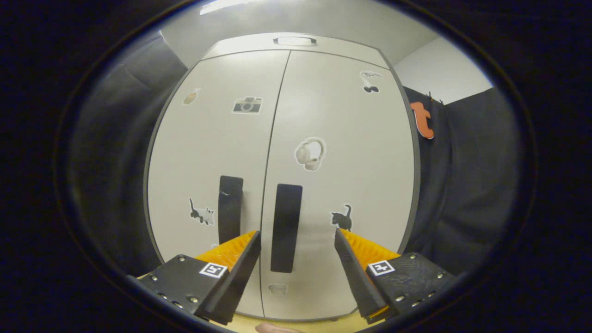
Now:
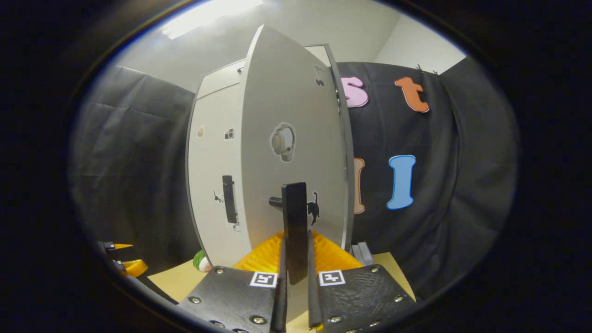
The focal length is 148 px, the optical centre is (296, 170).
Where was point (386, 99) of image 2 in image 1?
hidden
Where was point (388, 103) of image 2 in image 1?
hidden
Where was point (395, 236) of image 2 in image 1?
hidden
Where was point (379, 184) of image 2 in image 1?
hidden
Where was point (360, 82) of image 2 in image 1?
hidden
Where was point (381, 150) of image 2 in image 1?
hidden
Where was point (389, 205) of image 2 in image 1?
hidden
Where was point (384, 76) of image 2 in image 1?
hidden
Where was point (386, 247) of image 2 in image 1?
hidden
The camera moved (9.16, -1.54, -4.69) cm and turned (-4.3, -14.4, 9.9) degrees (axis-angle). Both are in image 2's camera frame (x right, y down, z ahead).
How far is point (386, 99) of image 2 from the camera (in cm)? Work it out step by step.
Same point in image 1: hidden, so can't triangulate
Depth by eye: about 55.8 cm
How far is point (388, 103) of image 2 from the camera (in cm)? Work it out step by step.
Same point in image 1: hidden, so can't triangulate
Depth by eye: about 55.9 cm
